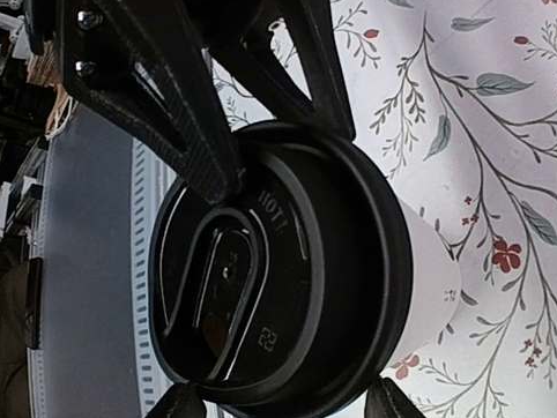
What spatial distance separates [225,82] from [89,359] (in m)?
0.353

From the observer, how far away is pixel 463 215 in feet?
0.593

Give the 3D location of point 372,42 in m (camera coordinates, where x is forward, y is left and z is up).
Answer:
(0.237, -0.062, 0.109)

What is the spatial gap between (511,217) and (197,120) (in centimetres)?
15.2

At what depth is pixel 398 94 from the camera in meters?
0.218

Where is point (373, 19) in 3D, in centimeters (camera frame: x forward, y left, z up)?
(23.9, -6.5, 12.8)

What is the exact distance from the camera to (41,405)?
0.524 metres

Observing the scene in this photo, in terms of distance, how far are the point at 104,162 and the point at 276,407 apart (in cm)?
46.4

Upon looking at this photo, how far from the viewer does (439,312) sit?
0.143m

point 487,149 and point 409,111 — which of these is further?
point 409,111

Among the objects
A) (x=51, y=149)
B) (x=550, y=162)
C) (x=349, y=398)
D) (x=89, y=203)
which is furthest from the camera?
(x=51, y=149)

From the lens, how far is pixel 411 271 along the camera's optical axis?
85mm

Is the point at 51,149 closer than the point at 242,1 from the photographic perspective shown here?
No

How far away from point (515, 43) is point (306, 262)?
0.180 meters

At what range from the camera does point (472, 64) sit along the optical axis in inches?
7.45

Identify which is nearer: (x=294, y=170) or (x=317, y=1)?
(x=294, y=170)

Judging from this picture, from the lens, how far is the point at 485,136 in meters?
0.179

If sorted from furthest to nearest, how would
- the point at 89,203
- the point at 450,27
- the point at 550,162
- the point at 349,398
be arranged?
the point at 89,203 → the point at 450,27 → the point at 550,162 → the point at 349,398

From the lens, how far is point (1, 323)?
2.379 ft

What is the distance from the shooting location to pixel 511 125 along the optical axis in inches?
6.71

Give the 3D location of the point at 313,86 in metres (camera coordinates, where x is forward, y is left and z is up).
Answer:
(0.117, -0.011, 0.038)

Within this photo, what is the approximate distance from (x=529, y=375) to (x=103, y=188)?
18.59 inches

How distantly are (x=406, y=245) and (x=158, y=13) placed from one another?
7.9cm
